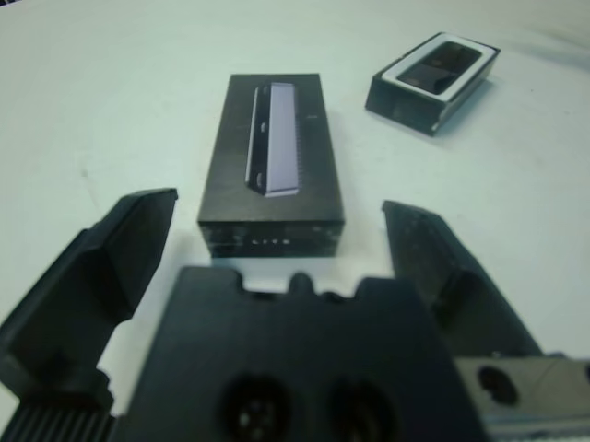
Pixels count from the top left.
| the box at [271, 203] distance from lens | 10 cm |
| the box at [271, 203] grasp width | 5 cm |
